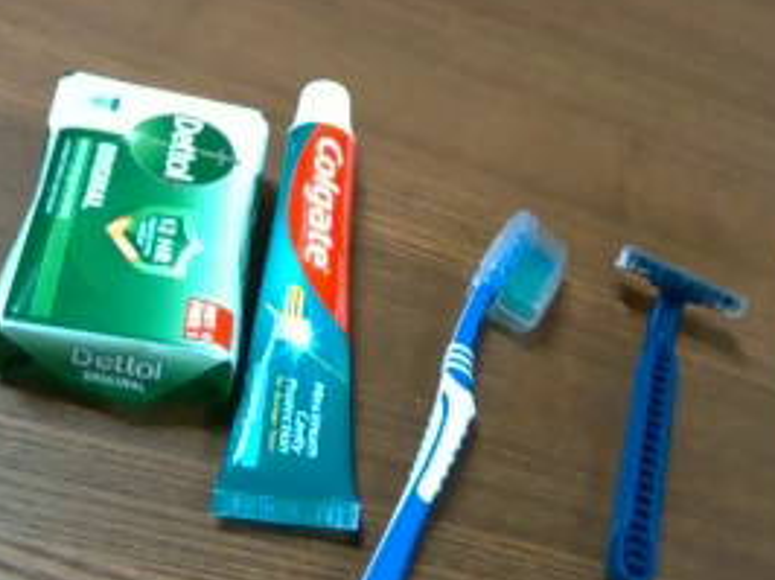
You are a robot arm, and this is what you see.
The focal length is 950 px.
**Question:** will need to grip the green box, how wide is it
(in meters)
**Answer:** 0.051 meters.

